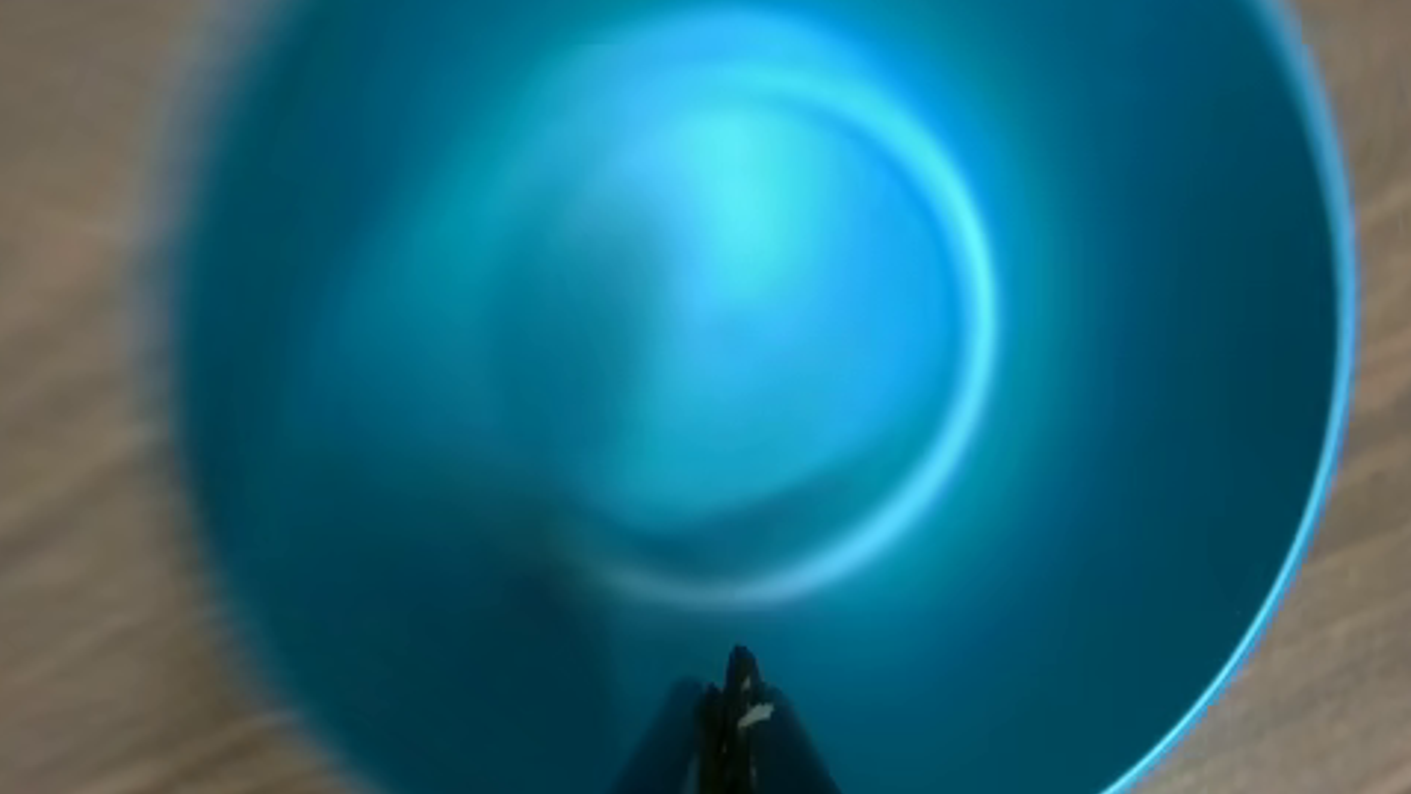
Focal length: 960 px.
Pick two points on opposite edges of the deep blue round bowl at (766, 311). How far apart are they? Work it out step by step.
True size ≈ 16.6 cm
Edge pixels: (175, 373), (1347, 373)
Apparent size = 1347 - 175 = 1172 px
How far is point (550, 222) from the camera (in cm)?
18.5
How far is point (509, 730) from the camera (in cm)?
15.8
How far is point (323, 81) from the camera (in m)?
0.139
